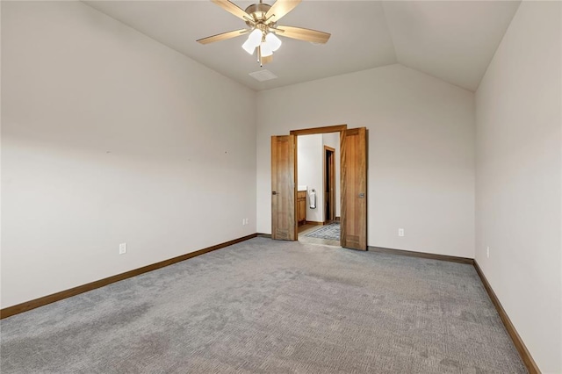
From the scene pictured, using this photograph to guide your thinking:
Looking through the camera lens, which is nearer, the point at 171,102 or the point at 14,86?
the point at 14,86

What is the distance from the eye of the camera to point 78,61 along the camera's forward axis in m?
2.78

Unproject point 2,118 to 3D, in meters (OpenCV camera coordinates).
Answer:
(-2.41, -0.59, 2.28)

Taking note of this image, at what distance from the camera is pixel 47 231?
2543 mm

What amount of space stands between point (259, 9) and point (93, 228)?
2778mm

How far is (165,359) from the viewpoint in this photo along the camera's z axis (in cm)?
174

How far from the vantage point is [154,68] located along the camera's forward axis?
3547mm

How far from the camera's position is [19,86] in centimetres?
238

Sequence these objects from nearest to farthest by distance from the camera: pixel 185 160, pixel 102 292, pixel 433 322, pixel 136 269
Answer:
pixel 433 322, pixel 102 292, pixel 136 269, pixel 185 160

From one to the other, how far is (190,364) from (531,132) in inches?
102

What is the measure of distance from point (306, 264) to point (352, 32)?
10.1 ft

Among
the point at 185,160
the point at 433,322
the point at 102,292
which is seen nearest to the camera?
the point at 433,322

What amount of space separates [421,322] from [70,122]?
3.81m

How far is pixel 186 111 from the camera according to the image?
13.1 feet

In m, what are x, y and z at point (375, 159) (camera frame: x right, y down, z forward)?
(1.58, -0.46, 4.42)

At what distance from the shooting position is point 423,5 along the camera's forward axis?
2322 millimetres

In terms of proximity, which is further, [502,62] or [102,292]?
[102,292]

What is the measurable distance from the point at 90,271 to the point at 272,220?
3106 millimetres

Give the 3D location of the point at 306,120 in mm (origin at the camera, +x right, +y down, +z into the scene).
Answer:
(481, -1273, 5066)

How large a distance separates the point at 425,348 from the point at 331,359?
27.0 inches

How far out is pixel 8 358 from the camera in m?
1.75

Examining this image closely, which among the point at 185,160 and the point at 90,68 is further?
the point at 185,160

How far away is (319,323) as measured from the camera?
2.17 m
